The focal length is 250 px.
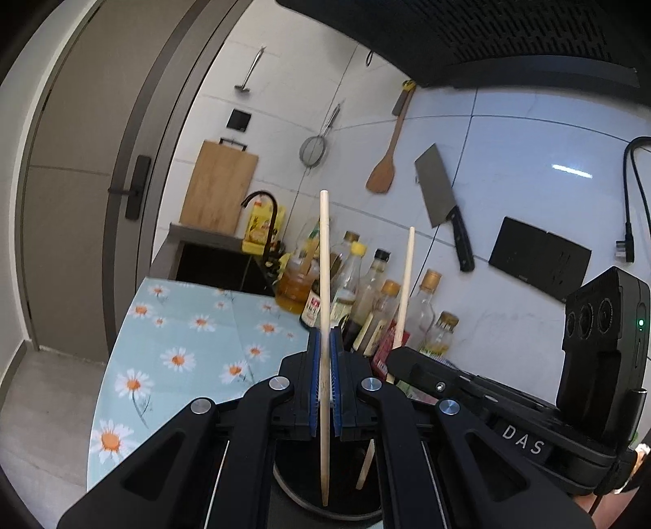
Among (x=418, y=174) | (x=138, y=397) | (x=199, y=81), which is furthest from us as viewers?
(x=199, y=81)

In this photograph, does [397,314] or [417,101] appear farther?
[417,101]

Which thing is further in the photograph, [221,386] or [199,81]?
[199,81]

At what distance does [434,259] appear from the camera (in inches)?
18.77

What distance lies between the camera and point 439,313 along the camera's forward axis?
44.4 cm

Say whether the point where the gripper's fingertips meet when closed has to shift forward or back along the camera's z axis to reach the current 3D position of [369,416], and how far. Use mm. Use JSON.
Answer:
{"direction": "back", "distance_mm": 62}

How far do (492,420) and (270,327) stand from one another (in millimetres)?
539

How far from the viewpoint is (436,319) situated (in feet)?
1.45

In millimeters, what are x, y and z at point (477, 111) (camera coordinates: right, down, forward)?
(329, -352, 393)

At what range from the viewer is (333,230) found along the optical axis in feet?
2.69

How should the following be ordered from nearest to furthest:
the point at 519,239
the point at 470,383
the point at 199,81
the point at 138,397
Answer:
1. the point at 470,383
2. the point at 138,397
3. the point at 519,239
4. the point at 199,81

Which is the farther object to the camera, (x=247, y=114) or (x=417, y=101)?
(x=247, y=114)

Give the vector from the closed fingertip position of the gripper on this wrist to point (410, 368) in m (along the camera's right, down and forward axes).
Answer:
(0.049, 0.022, 0.004)

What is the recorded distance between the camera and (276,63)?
828mm

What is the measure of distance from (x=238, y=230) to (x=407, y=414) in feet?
3.67

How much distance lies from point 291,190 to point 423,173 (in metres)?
0.74

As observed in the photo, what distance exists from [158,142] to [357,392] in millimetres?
1164

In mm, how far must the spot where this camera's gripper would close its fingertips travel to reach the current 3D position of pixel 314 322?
470

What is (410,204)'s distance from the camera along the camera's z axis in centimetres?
54.9

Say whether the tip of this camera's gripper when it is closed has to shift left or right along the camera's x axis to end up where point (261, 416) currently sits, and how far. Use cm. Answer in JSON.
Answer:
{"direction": "left", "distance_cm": 1.9}

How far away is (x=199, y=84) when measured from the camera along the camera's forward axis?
0.74 metres

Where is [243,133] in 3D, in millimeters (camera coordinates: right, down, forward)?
(-360, -594, 918)

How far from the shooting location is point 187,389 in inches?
11.88

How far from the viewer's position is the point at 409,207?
553mm

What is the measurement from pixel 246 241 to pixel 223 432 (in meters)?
1.07

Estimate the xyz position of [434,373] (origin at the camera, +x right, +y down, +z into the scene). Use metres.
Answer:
(0.059, 0.056, 0.122)

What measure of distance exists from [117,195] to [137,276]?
39.4cm
